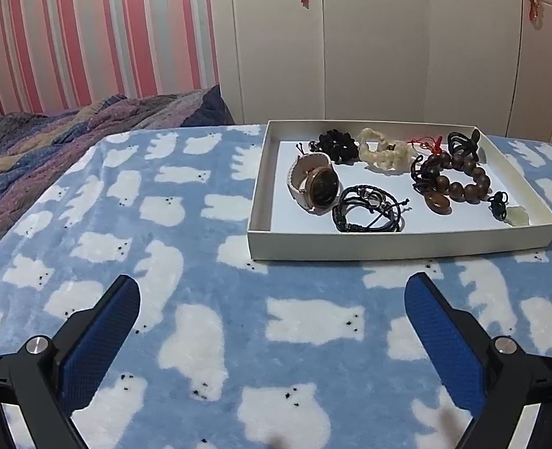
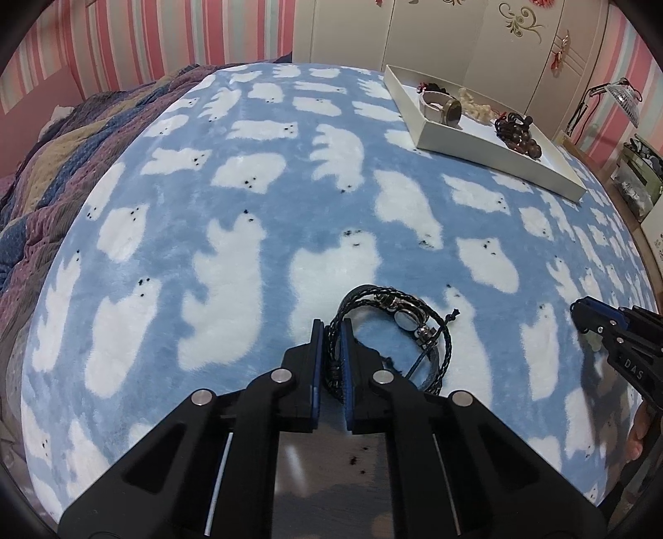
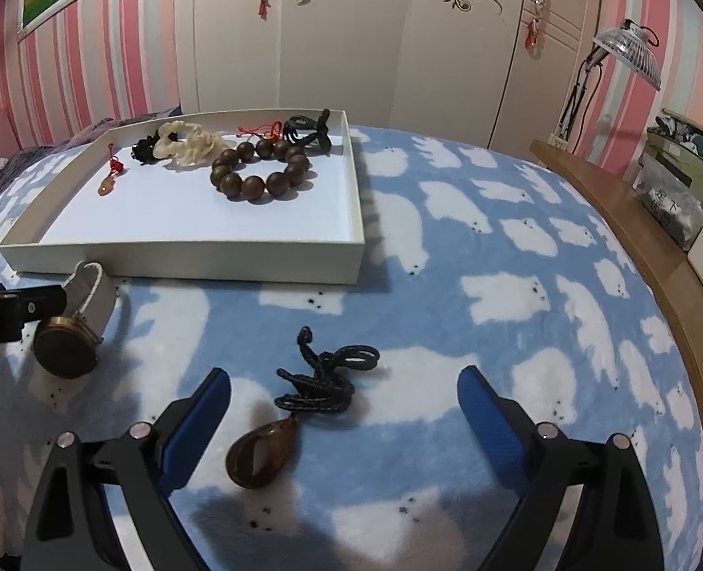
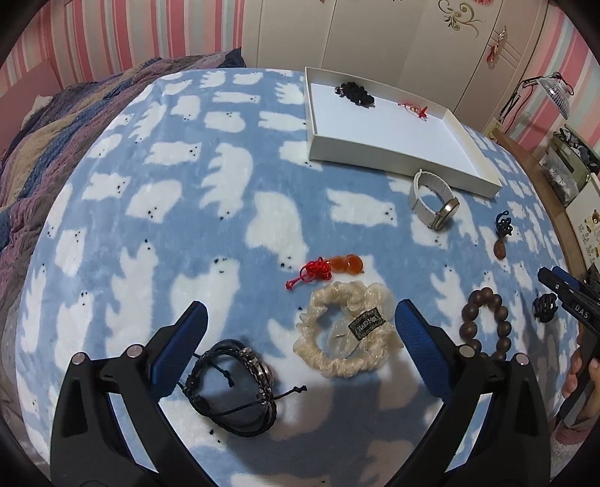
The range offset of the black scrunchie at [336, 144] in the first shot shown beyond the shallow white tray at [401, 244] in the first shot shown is 178mm.
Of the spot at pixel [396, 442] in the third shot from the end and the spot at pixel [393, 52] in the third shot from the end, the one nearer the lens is the spot at pixel [396, 442] in the third shot from the end.
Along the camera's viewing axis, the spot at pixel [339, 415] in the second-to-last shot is 128mm out.
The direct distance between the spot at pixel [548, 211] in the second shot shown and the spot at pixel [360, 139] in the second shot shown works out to 251mm.
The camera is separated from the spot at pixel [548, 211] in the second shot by 231mm.
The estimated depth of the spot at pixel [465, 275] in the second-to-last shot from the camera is 194mm.
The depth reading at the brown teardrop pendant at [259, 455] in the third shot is 104mm.
